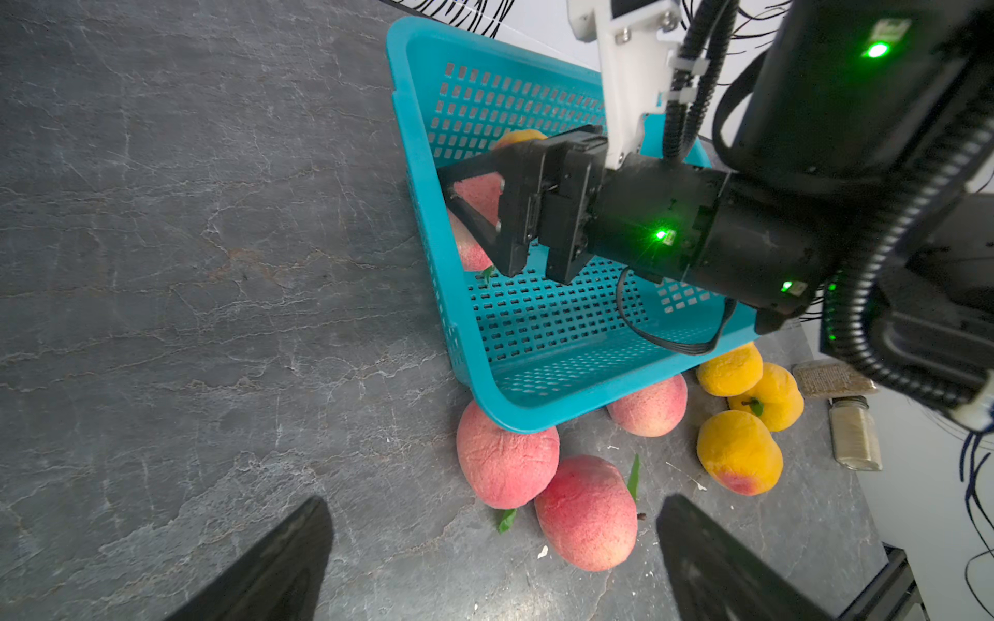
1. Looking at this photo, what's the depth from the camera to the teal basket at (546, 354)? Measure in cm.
33.6 cm.
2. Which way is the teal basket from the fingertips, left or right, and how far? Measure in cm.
Right 5.1 cm.
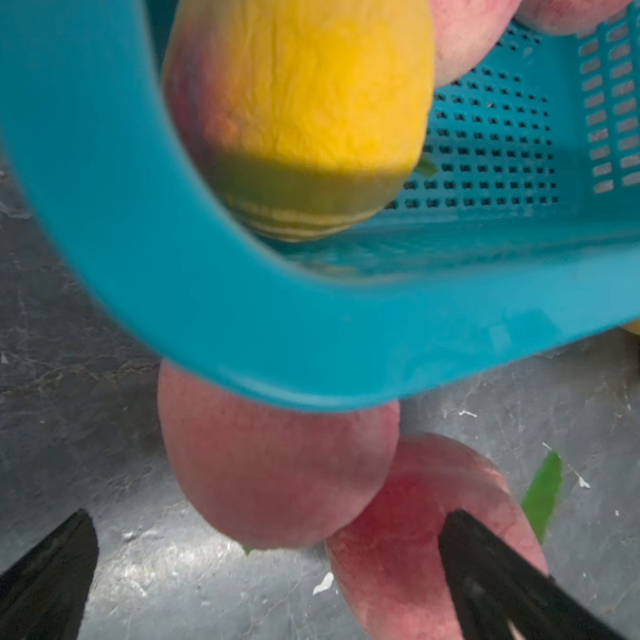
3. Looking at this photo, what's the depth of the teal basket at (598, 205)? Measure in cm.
23.8 cm.
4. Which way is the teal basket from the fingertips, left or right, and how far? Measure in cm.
Right 22.1 cm.
